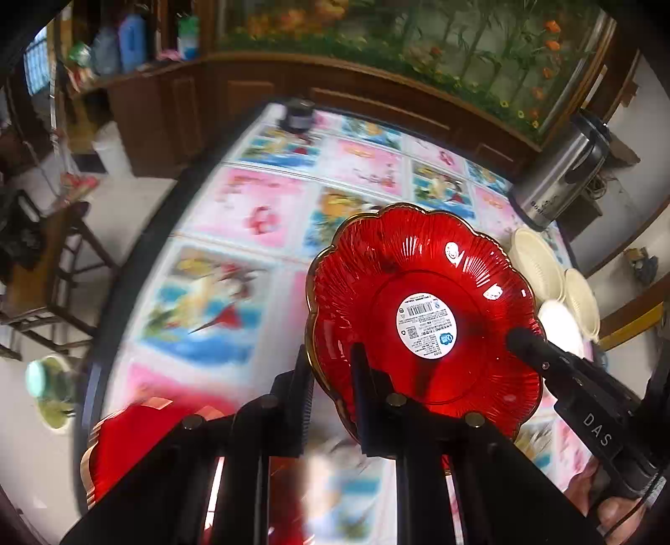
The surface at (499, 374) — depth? About 13.5cm
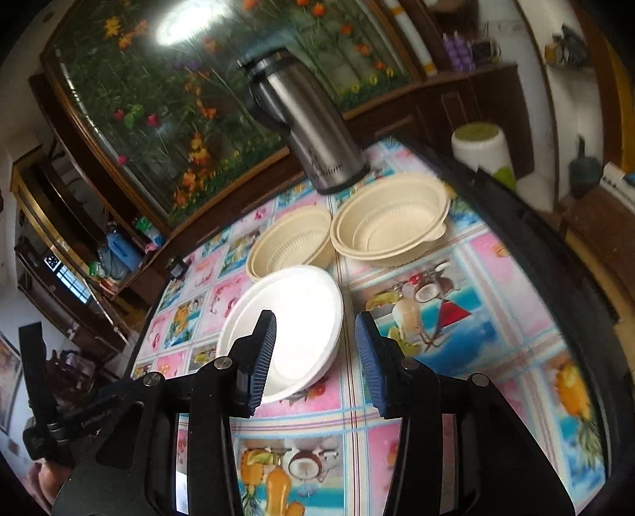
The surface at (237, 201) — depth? About 130.4cm
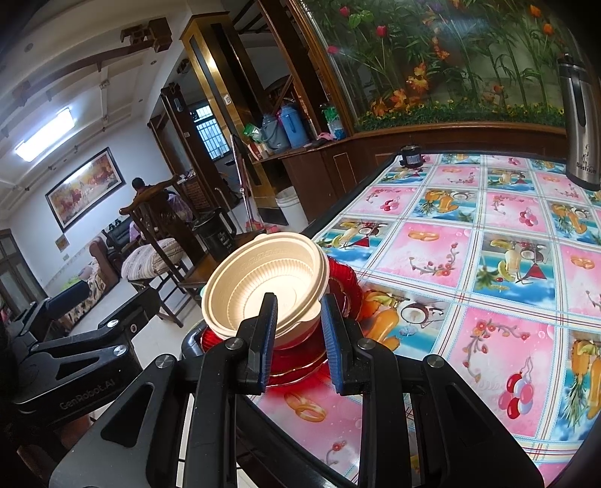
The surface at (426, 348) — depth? About 18.9cm
